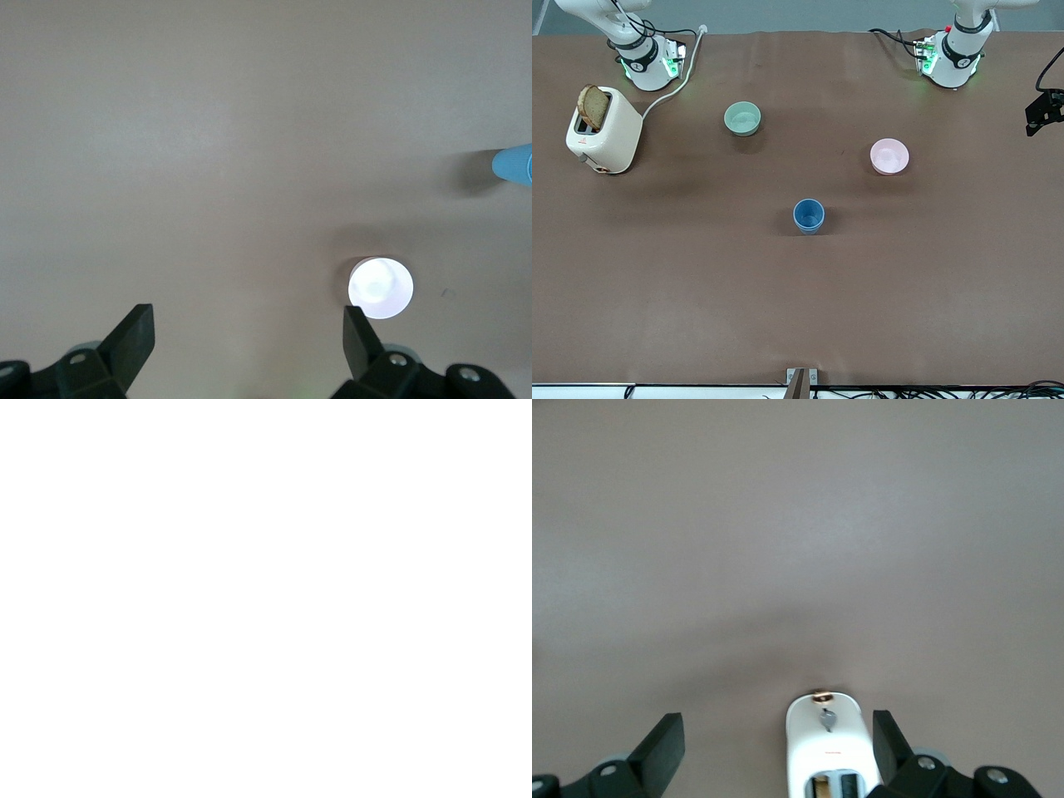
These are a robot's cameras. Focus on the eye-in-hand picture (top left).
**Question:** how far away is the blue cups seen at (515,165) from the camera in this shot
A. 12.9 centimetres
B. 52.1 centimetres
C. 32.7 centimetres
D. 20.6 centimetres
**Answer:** B

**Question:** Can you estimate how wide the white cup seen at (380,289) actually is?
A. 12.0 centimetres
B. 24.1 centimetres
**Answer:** A

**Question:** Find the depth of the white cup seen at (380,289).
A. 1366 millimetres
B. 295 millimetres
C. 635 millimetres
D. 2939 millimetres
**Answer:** C

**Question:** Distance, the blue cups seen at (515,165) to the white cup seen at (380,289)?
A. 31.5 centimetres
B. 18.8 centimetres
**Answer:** A

